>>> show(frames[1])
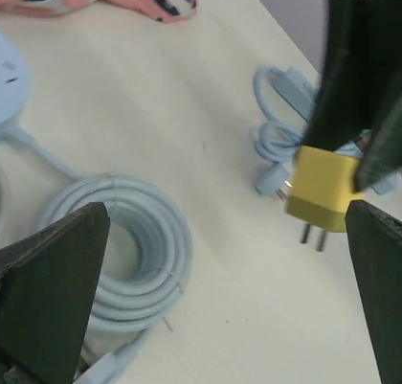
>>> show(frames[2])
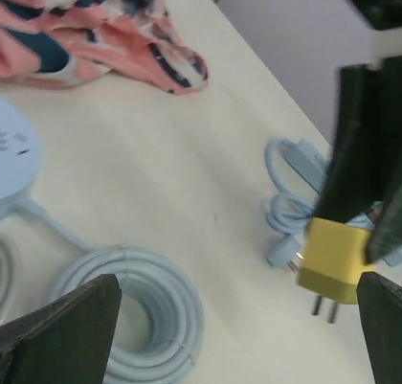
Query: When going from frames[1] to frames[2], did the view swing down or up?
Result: Up.
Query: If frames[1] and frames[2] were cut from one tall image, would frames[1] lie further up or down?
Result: Down.
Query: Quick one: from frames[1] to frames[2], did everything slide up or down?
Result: Down.
